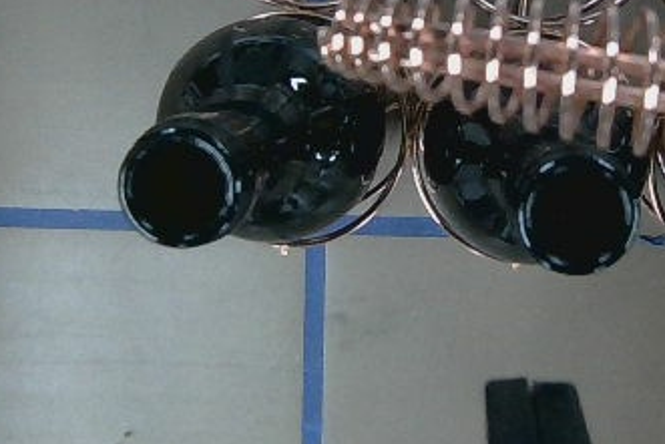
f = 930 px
[INFO] L/R of the bottle located at (262, 147) w.r.t. gripper: Left
[INFO] forward distance from the gripper tips along the approach axis to the bottle located at (262, 147): 5.9 centimetres
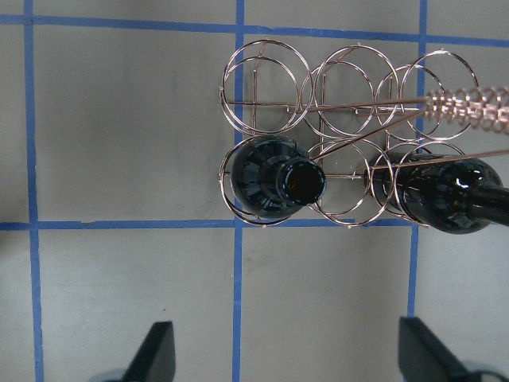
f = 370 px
[INFO] forward distance from the gripper tips along the approach axis to the bottle located at (276, 179): 7.2 centimetres
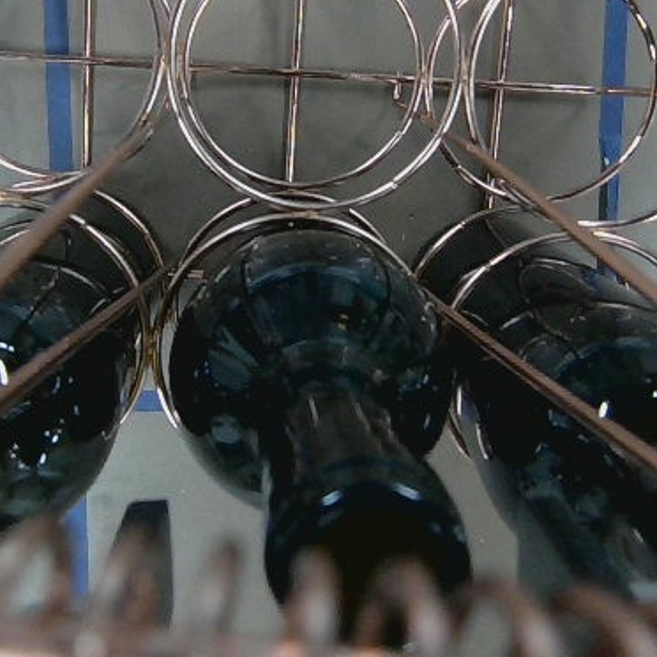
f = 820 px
[INFO] forward distance from the gripper tips along the approach axis to the bottle located at (557, 295): 8.3 centimetres
